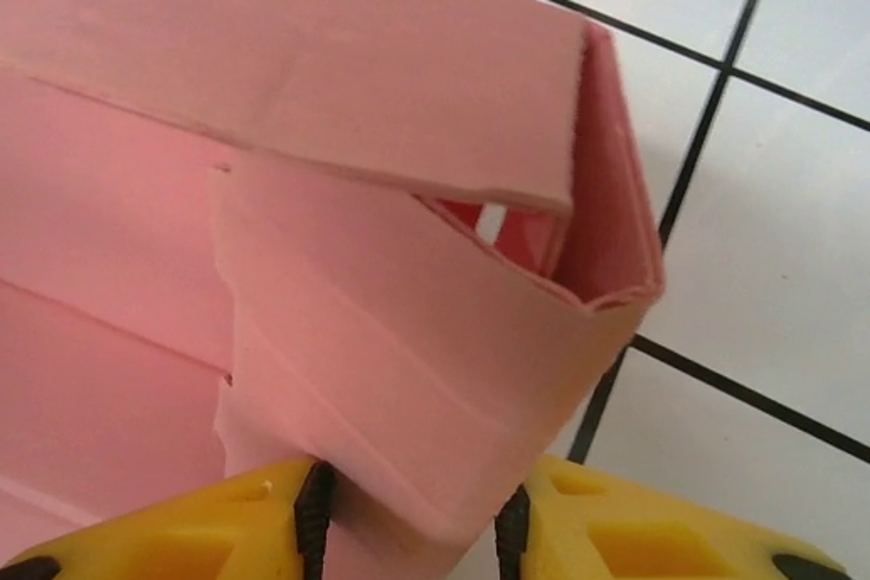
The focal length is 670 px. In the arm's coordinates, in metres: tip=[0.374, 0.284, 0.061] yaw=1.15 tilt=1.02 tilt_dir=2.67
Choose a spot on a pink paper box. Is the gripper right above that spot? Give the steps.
Pink paper box: pixel (138, 83)
Going straight down, the gripper lands at: (413, 490)
Gap right in the picture: about -0.028 m
Gap up in the picture: about 0.027 m
Picture right, in the arm's axes = (cos(yaw), sin(yaw)) = (cos(1.15), sin(1.15)) = (0.408, 0.913)
Picture up, in the arm's axes = (-sin(yaw), cos(yaw)) = (-0.913, 0.408)
Move = gap right * picture right + gap up * picture up = -0.028 * (0.408, 0.913) + 0.027 * (-0.913, 0.408) = (-0.036, -0.015) m
New position = tip + move = (0.374, 0.284) + (-0.036, -0.015) = (0.338, 0.269) m
Distance to move = sqrt((-0.036)^2 + (-0.015)^2) = 0.039 m
Lined up (within 0.02 m)? 0.039 >= 0.02, so no
